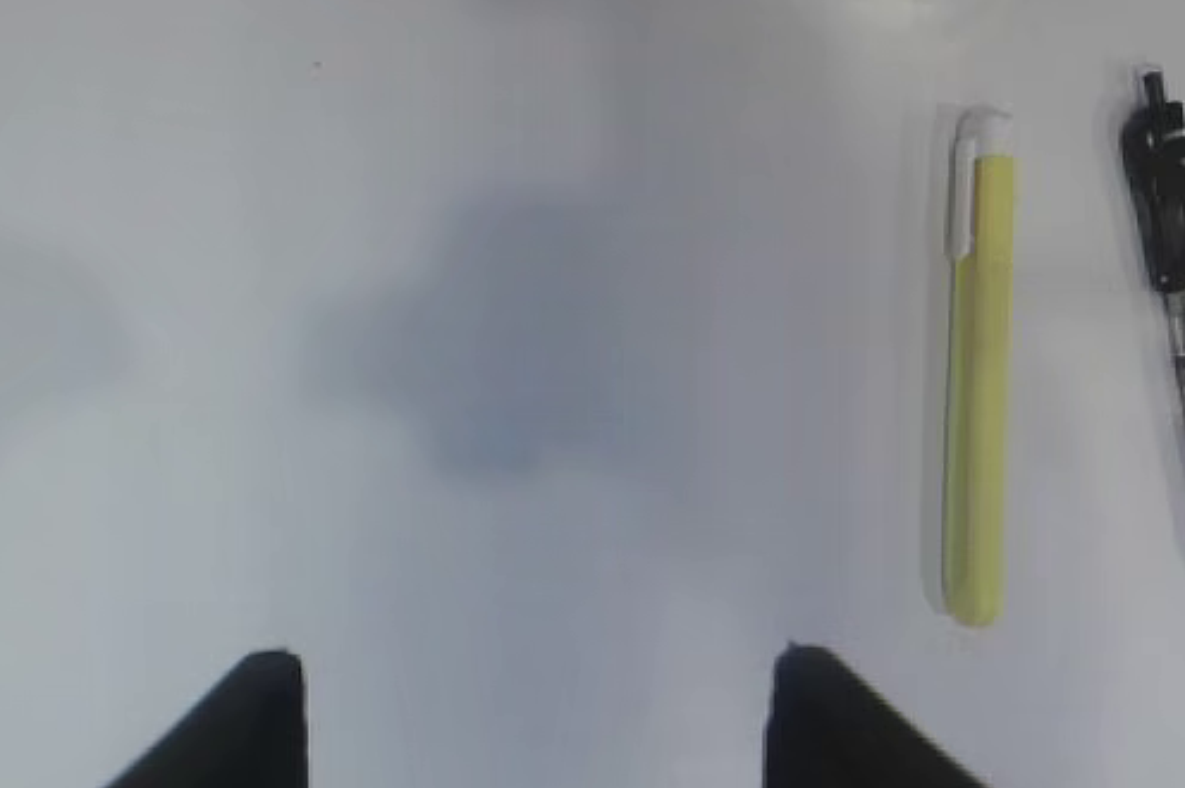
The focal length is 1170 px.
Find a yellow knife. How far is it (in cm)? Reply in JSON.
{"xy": [975, 368], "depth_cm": 29.6}
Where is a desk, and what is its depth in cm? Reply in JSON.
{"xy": [113, 249], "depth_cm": 25.0}
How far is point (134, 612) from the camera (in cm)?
24.9
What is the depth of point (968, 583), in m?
0.294
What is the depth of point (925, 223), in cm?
30.1
